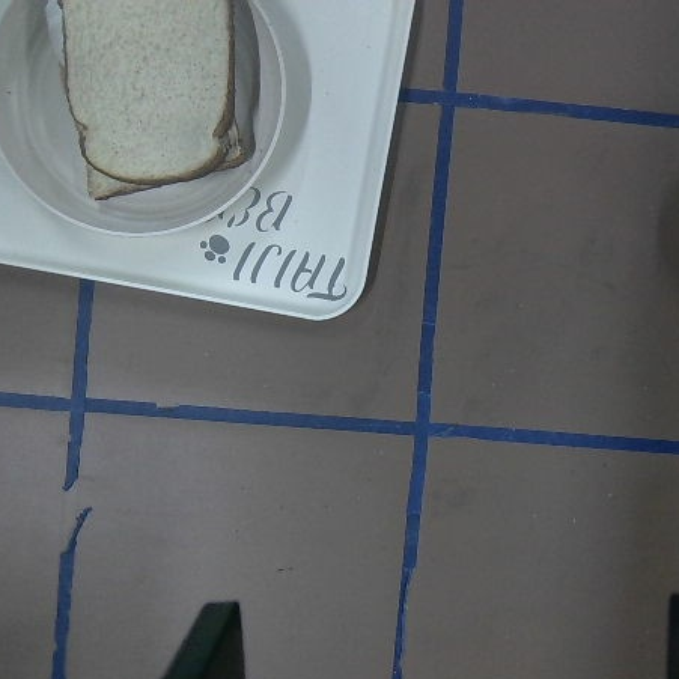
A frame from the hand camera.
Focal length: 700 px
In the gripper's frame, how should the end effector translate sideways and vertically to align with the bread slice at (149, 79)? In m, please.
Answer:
0.172 left, 0.205 up
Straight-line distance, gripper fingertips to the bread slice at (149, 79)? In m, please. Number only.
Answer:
0.410
